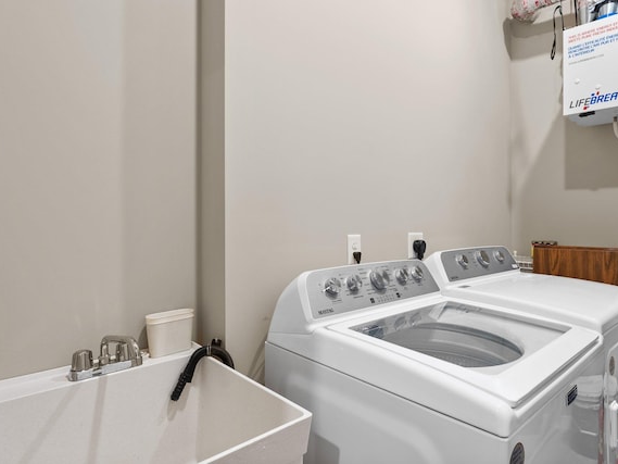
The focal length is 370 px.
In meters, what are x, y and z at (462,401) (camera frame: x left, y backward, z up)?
(-0.27, -0.66, -0.30)

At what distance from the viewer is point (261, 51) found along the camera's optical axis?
1239 millimetres

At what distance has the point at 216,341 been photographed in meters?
1.19

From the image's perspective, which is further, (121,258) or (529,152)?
(529,152)

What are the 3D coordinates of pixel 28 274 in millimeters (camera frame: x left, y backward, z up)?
(741, -1002, -112)

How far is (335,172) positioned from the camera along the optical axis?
1.45 meters

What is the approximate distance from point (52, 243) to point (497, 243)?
228cm

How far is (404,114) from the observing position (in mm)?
1736

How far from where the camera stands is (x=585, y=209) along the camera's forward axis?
2126mm

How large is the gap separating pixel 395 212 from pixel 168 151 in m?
0.98

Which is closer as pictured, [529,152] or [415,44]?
[415,44]

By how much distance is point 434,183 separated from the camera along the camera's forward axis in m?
1.88

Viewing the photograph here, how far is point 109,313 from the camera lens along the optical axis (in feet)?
3.68

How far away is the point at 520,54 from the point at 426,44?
102 centimetres

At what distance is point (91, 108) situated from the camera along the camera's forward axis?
3.58ft

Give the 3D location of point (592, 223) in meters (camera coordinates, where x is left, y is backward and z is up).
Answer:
(-1.62, -2.09, 0.05)

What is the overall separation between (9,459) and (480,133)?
95.7 inches

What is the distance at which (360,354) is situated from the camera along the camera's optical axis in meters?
0.86

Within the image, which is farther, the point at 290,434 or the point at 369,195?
the point at 369,195

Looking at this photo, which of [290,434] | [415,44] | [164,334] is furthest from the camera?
[415,44]

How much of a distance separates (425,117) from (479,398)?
150 centimetres

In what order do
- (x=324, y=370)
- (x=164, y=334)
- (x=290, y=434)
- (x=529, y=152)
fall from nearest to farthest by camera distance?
(x=290, y=434) < (x=324, y=370) < (x=164, y=334) < (x=529, y=152)

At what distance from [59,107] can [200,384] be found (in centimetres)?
89
